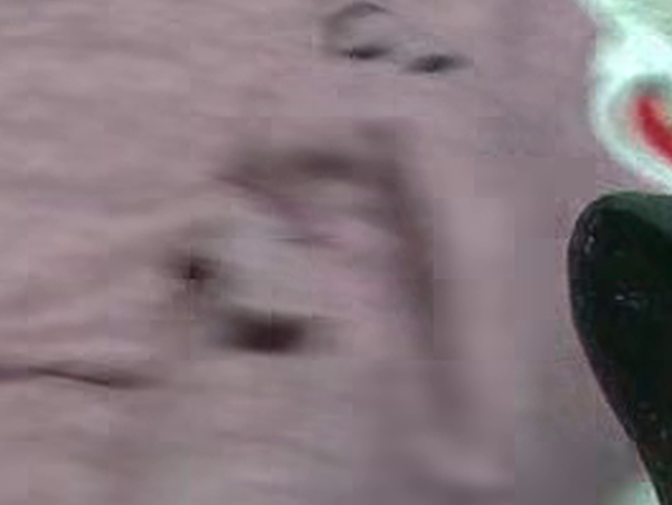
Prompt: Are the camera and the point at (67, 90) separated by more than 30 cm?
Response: Yes

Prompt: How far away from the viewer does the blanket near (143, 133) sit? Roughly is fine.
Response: 37 cm

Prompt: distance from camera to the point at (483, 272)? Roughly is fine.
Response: 25 cm

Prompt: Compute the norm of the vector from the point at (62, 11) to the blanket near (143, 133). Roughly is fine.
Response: 11 cm

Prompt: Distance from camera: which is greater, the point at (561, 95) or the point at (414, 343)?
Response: The point at (561, 95)

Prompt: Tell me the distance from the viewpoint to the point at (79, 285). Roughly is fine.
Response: 30 cm

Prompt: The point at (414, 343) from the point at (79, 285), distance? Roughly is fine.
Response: 11 cm

